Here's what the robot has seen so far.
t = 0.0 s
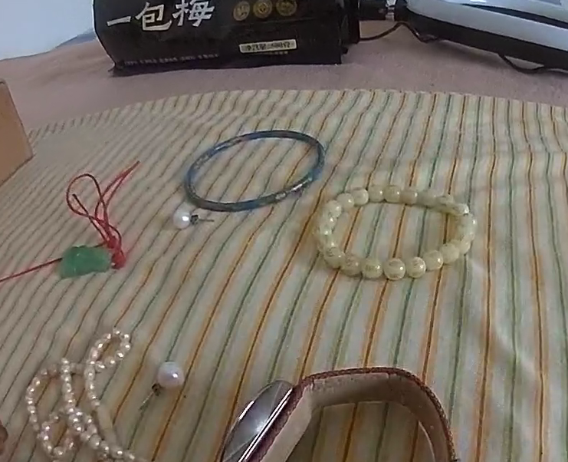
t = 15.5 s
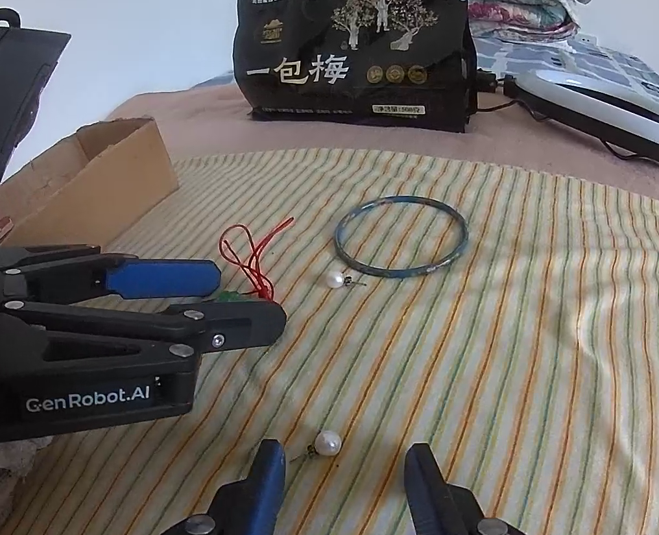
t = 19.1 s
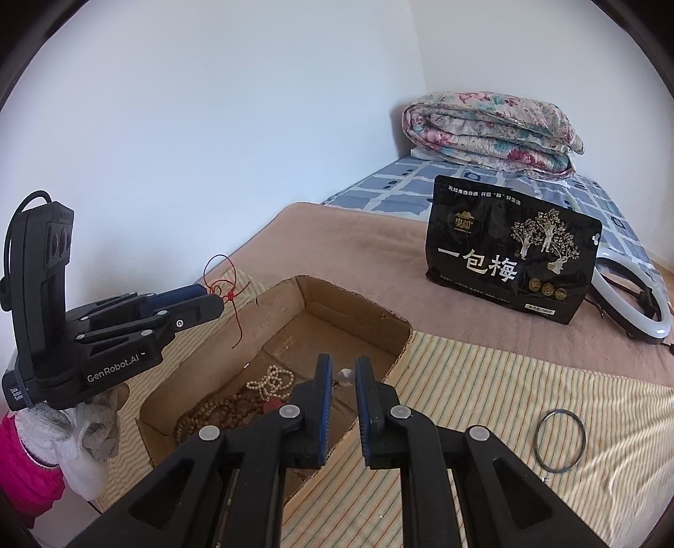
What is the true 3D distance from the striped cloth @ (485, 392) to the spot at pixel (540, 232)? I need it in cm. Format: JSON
{"result_cm": 19.8}
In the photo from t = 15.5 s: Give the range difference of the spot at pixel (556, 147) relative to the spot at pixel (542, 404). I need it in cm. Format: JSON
{"result_cm": 16.6}
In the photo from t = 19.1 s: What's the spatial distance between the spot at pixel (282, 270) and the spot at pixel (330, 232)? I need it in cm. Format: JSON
{"result_cm": 13.7}
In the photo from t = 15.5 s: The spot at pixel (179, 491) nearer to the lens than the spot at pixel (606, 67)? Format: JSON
{"result": true}
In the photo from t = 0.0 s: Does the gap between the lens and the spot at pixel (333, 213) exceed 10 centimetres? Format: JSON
{"result": true}
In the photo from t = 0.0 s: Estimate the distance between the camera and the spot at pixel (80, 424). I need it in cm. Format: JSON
{"result_cm": 13.4}
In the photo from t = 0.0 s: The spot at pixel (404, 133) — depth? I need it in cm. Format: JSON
{"result_cm": 24.7}
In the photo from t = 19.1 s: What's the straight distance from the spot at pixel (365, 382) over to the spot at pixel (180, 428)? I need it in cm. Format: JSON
{"result_cm": 25.6}
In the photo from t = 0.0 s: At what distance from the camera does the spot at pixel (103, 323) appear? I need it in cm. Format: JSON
{"result_cm": 17.2}
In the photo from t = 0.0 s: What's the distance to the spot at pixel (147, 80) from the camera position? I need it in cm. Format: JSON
{"result_cm": 39.8}
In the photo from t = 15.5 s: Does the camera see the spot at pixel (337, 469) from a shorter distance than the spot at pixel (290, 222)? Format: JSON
{"result": true}
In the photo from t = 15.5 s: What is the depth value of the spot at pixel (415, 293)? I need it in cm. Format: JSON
{"result_cm": 17.4}
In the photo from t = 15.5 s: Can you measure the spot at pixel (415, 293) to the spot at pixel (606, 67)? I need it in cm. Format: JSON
{"result_cm": 96.8}
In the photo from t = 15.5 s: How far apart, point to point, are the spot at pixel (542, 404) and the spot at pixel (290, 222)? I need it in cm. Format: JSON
{"result_cm": 16.7}
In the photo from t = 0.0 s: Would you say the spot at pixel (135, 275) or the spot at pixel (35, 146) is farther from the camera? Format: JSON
{"result": "spot at pixel (35, 146)"}
